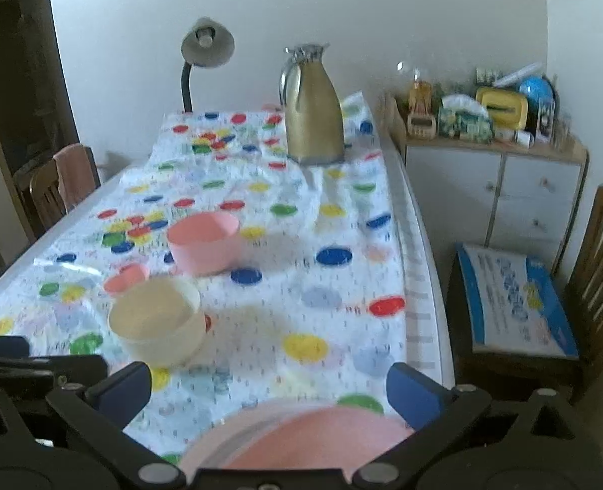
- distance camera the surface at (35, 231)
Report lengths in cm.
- About 227 centimeters
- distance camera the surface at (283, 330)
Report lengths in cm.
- About 43 centimeters
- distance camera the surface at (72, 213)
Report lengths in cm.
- About 78 centimeters
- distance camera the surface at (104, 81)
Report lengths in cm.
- About 124 centimeters
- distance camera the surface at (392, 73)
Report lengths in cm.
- About 113 centimeters
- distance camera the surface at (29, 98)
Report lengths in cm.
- About 262 centimeters
